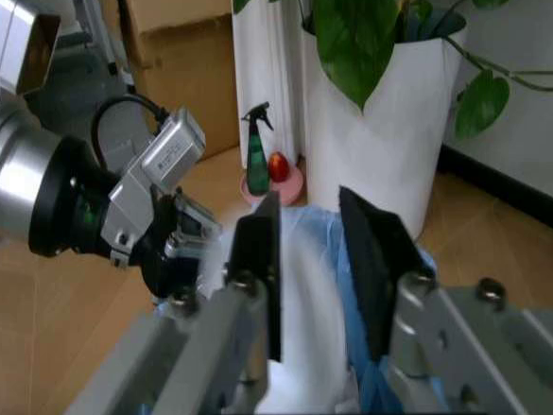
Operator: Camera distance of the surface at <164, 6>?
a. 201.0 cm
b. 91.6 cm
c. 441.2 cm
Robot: b
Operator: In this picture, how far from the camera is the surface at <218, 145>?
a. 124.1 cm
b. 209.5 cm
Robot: a
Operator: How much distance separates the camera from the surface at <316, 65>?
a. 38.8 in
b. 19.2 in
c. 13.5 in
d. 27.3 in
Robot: d
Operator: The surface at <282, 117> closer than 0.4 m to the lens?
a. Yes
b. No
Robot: b
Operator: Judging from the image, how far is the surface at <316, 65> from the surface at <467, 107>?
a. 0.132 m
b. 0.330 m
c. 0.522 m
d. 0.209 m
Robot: b
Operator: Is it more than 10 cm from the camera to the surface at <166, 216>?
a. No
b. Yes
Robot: b
